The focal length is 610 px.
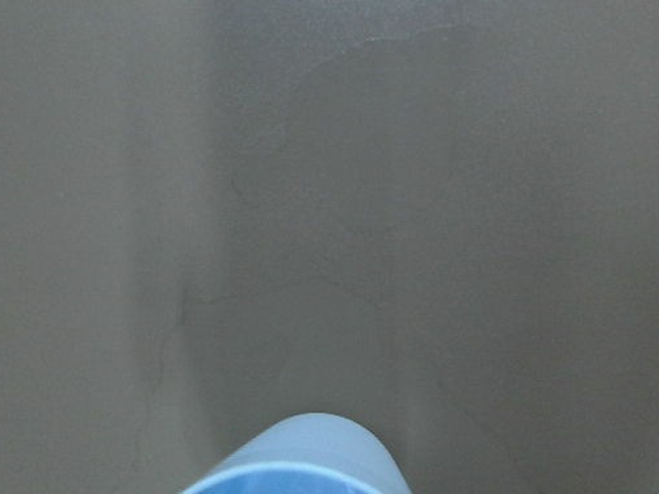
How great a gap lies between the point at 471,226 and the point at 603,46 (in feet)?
0.26

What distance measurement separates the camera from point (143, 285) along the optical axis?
0.23 m

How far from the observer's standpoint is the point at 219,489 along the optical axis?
221 millimetres

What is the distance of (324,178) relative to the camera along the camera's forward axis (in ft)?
0.73

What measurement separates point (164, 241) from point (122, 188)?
0.03 m

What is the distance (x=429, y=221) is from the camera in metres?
0.22

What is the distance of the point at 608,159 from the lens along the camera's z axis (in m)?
0.22

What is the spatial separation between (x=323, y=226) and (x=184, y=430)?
0.298 feet

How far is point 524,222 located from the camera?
21.8cm

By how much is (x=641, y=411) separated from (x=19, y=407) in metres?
0.23

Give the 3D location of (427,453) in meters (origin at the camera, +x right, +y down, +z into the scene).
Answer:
(0.035, 0.074, 0.220)

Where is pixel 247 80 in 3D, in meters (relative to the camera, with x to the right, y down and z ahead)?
(-0.031, -0.062, 0.225)

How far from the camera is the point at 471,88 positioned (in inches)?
8.64

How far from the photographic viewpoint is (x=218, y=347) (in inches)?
8.85

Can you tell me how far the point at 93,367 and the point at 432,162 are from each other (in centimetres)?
14.7

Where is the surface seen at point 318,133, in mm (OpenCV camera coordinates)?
(-4, -42, 223)

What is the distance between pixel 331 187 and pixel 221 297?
0.06m

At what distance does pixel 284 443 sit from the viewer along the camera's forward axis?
0.624 feet
